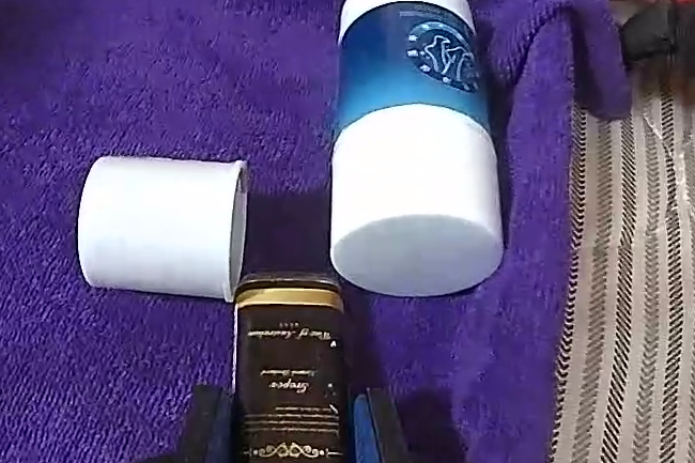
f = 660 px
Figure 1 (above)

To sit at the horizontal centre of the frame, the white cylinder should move right.
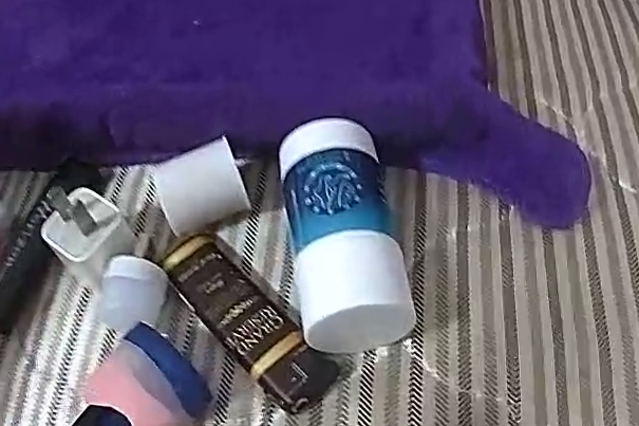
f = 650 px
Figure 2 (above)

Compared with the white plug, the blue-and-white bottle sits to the right in the photo.
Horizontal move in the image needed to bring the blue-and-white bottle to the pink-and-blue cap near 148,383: left.
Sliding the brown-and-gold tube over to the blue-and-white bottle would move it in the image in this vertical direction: up.
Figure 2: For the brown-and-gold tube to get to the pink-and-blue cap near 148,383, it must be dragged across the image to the left.
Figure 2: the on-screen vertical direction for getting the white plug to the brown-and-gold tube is down
